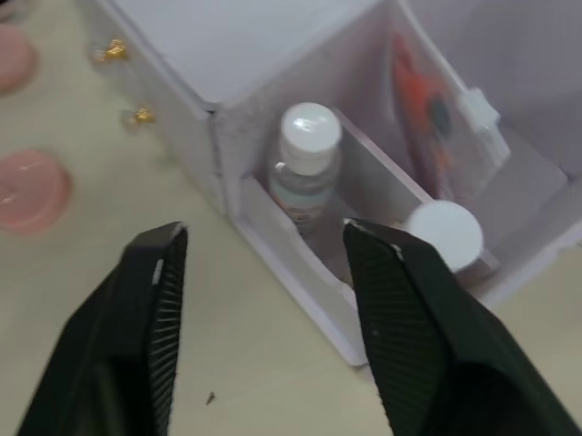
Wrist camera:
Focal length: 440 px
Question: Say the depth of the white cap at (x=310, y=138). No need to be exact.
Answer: 175 mm

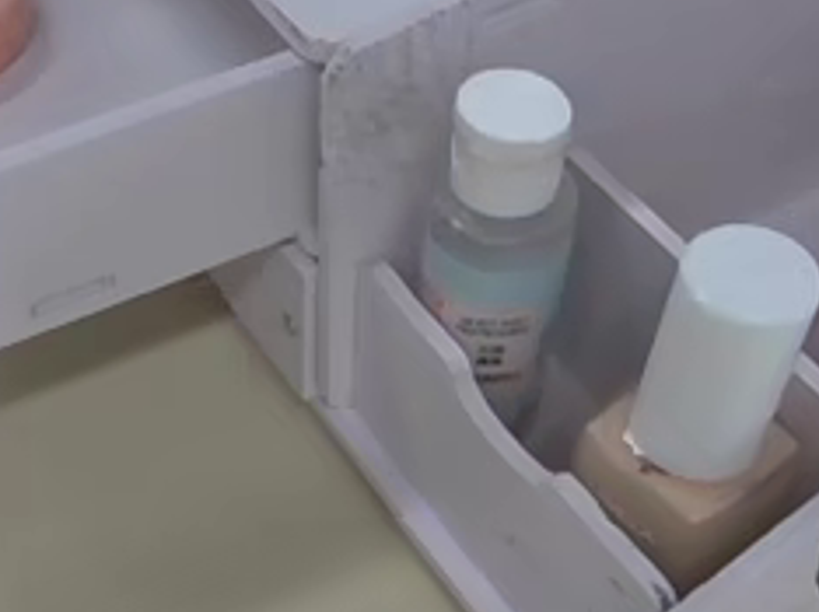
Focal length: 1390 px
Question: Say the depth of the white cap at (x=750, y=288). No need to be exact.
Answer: 227 mm

